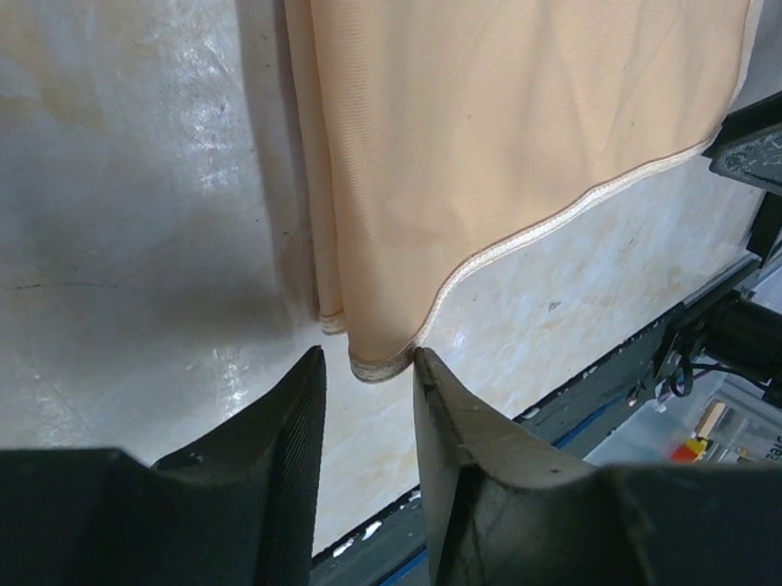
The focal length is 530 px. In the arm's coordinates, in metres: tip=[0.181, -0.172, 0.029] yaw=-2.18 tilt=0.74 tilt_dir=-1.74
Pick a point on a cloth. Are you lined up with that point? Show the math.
Cloth: at (493, 110)
Going straight down, the gripper lands at: (367, 359)
Error right in the image ~ 0.056 m
Error up in the image ~ 0.058 m
Image right, in the arm's axes = (cos(yaw), sin(yaw)) = (cos(-2.18), sin(-2.18)) = (-0.572, -0.820)
Image up, in the arm's axes = (-sin(yaw), cos(yaw)) = (0.820, -0.572)
Move = error right * image right + error up * image up = 0.056 * (-0.572, -0.820) + 0.058 * (0.820, -0.572) = (0.016, -0.079) m
New position = tip + move = (0.181, -0.172) + (0.016, -0.079) = (0.197, -0.251) m
Length of the move = sqrt(0.016**2 + (-0.079)**2) = 0.081 m
Lined up (within 0.02 m)? 0.081 >= 0.02, so no
